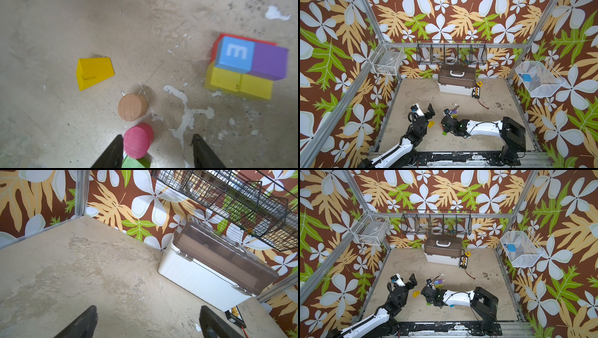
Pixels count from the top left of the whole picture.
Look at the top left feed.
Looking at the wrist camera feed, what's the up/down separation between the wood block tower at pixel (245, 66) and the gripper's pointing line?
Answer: up by 1.6 in
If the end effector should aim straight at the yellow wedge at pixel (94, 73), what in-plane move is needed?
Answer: left by 3.3 in, then up by 0.6 in
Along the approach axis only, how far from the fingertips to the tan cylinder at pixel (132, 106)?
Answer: 1.8 in
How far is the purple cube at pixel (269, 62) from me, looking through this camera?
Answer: 4.5 in
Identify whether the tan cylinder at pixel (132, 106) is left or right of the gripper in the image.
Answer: left
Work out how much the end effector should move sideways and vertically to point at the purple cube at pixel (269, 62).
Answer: right by 4.3 in, then up by 1.8 in
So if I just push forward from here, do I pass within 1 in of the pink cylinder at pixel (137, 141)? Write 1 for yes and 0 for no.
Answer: 0
